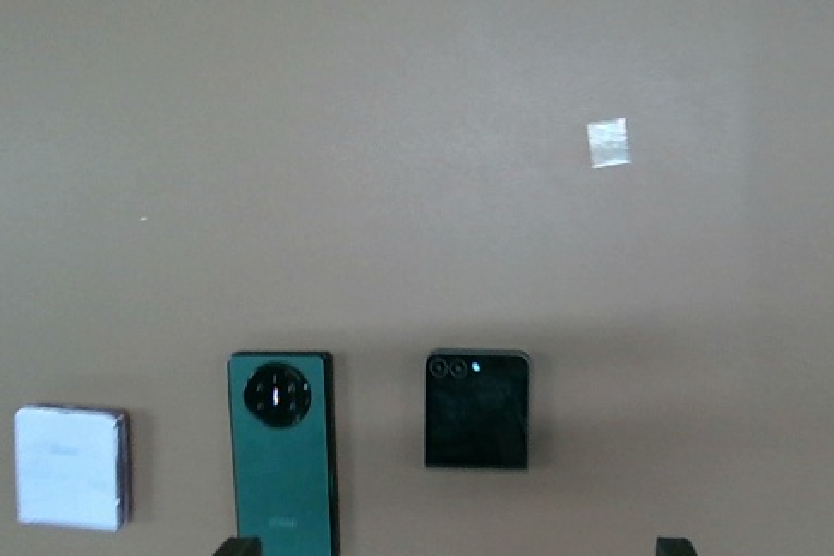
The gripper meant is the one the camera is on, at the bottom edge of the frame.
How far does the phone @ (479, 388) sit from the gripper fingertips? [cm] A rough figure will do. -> The phone @ (479, 388) is 29 cm away.
